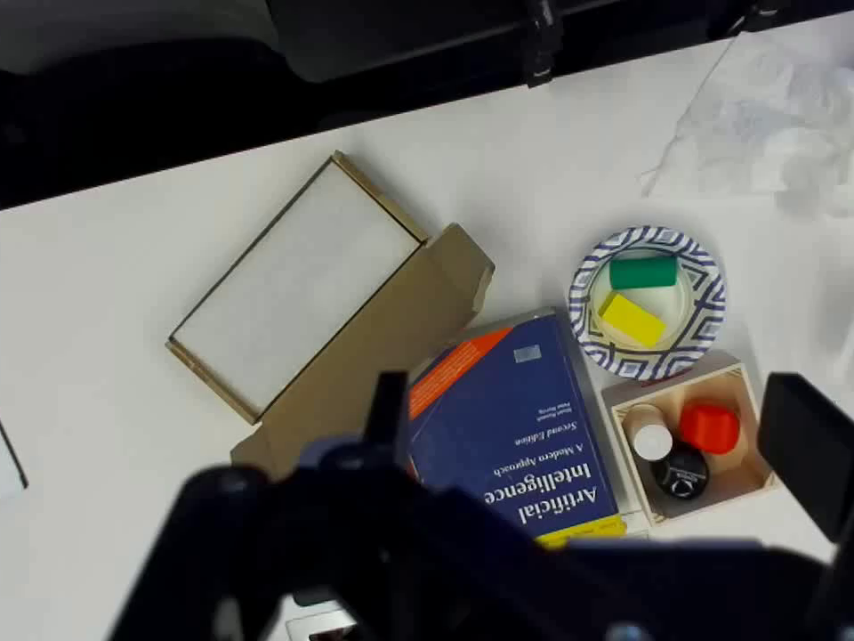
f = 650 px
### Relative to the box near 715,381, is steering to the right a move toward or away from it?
toward

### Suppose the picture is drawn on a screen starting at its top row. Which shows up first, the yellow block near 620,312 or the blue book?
the yellow block

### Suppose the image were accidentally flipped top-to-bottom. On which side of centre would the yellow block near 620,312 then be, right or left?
right

